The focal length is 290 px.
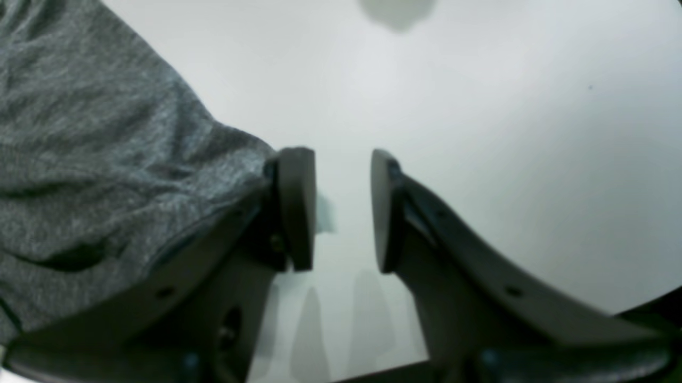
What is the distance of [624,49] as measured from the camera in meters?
0.25

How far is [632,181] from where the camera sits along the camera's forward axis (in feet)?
0.76

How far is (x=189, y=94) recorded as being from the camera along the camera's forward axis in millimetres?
188

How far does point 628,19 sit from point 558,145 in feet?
0.51

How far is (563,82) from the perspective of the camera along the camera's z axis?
239 millimetres

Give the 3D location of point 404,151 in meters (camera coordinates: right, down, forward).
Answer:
(0.045, -0.029, 0.211)

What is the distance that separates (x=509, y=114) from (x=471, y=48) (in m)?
0.06

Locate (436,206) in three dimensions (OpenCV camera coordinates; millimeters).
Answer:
(26, 4, 82)

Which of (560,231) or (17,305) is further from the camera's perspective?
(560,231)

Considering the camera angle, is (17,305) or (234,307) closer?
(234,307)

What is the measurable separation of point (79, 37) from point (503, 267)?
10.57 inches

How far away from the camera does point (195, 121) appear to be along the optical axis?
0.18m

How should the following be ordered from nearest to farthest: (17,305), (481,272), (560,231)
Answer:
1. (481,272)
2. (17,305)
3. (560,231)

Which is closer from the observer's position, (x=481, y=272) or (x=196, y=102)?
(x=481, y=272)

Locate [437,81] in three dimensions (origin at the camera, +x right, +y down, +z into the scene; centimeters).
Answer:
(7.3, -8.5, 22.4)

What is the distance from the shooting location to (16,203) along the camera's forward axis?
0.16 meters

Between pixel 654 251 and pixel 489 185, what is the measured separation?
0.473ft

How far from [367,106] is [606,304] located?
226 mm

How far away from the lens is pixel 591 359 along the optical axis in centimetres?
4.0

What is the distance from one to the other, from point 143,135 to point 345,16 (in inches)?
6.49

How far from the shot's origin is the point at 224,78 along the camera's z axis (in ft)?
0.66

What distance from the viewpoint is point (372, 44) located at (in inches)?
8.74

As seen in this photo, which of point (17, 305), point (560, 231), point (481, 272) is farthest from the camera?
point (560, 231)
